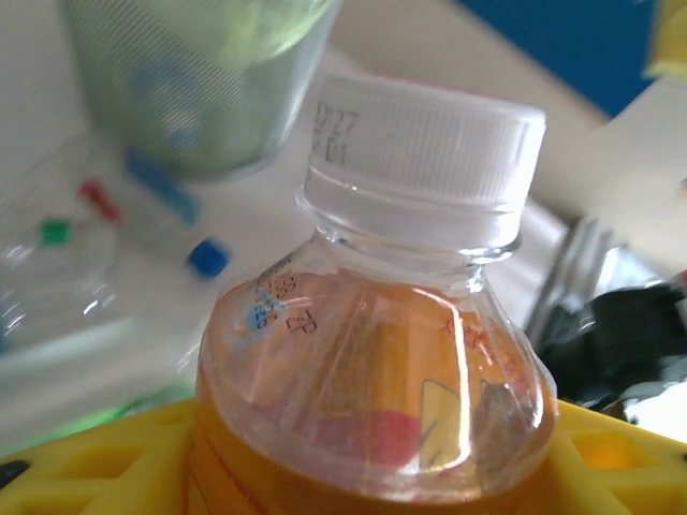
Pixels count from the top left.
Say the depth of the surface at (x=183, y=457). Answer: 68 mm, roughly.
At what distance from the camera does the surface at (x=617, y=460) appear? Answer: 67 mm from the camera.
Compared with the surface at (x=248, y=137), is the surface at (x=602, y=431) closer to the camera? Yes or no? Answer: yes
